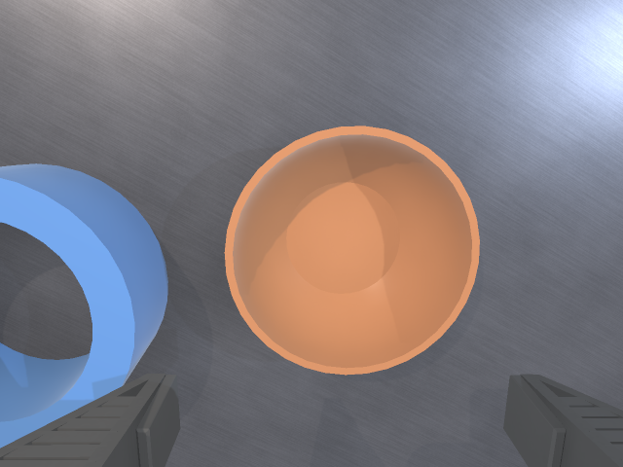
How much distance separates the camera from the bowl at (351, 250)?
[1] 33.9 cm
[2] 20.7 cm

[2] 20.7 cm

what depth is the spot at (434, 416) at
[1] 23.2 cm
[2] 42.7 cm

[1] 23.2 cm

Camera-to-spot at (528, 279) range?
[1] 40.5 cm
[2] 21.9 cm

[2] 21.9 cm

